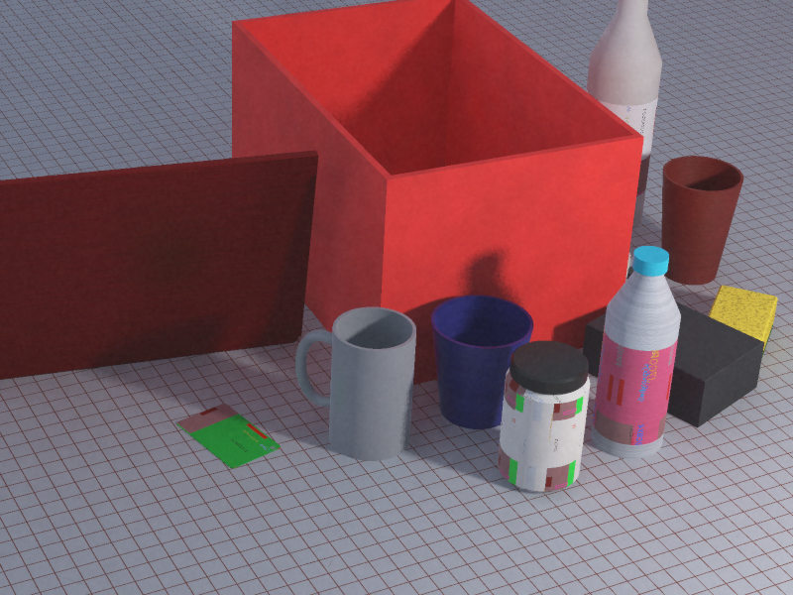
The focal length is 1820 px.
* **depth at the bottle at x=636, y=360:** 156 centimetres
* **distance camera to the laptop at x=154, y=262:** 163 centimetres
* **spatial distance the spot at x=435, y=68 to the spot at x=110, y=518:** 71 centimetres
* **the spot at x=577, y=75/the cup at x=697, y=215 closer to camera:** the cup at x=697, y=215
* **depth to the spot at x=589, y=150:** 165 centimetres
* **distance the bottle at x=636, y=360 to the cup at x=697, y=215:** 32 centimetres
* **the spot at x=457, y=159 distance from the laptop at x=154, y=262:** 50 centimetres
